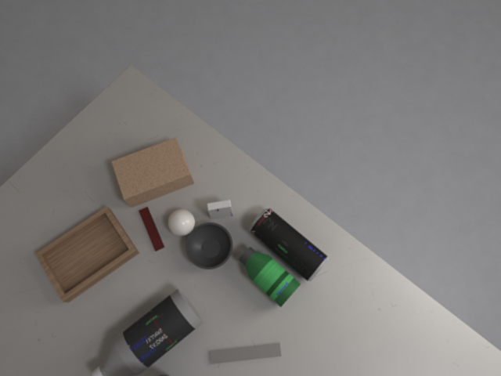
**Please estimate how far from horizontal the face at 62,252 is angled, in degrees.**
1 degree.

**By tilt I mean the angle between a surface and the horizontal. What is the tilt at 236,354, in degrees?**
0 degrees.

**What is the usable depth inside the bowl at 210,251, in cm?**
2.4 centimetres.

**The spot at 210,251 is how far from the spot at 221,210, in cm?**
8.0 centimetres.

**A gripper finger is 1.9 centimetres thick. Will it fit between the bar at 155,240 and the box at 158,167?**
No.

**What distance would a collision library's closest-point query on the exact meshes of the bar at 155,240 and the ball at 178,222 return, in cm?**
2.5 centimetres.

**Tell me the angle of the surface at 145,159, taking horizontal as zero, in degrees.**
0 degrees.

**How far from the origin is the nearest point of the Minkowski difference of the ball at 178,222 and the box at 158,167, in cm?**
4.4 centimetres.

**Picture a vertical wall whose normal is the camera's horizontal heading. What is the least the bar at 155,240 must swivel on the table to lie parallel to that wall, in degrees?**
64 degrees.

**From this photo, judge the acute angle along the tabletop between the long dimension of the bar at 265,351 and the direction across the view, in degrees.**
6 degrees.

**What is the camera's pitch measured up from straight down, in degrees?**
19 degrees.

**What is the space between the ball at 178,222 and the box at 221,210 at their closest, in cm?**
2.8 centimetres.

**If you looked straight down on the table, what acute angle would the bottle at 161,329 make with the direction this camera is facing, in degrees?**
54 degrees.

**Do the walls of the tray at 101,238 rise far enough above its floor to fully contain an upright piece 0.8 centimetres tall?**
Yes.

